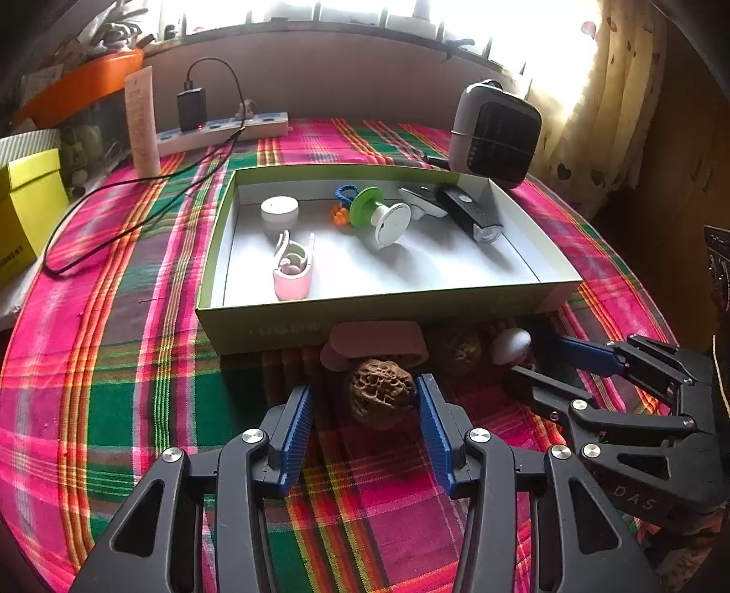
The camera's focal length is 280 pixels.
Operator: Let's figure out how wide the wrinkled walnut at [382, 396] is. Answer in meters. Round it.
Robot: Approx. 0.03 m
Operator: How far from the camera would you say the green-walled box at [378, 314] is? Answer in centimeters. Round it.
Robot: Approx. 13 cm
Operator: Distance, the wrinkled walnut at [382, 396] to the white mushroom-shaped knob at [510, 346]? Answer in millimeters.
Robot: Approx. 76 mm
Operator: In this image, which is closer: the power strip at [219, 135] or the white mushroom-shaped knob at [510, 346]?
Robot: The white mushroom-shaped knob
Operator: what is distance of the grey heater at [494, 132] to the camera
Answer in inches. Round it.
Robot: Approx. 10 in
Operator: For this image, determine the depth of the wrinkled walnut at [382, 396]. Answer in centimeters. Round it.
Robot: Approx. 11 cm
